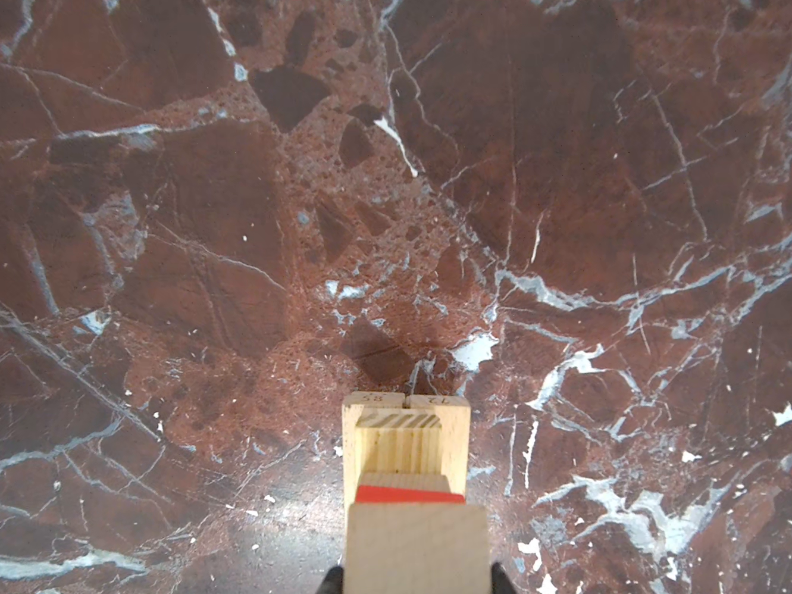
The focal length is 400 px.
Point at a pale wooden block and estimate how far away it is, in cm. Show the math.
Location: (419, 582)
Opposite edges: (344, 587), (490, 587)
Size in pixels = 490 − 344 = 146 px
Actual size ≈ 2.9 cm
Distance = focal length × actual size ÷ size in pixels = 400 × 2.9 ÷ 146 = 7.9 cm
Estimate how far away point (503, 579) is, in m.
0.09
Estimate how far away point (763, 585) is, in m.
0.21
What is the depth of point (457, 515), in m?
0.09
